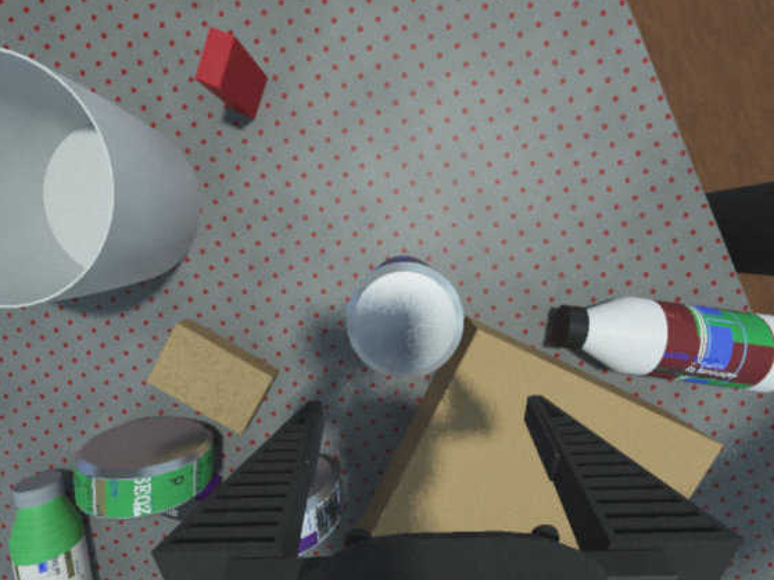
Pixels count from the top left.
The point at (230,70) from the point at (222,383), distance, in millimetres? 211 millimeters
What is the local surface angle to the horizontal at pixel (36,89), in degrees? 87 degrees
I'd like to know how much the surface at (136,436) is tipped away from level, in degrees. 90 degrees
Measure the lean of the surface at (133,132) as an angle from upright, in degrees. 3 degrees
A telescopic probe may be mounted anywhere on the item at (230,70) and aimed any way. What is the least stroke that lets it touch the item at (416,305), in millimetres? 139 millimeters
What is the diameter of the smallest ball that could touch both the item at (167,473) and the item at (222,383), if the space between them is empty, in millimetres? 9 millimeters
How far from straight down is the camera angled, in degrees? 6 degrees
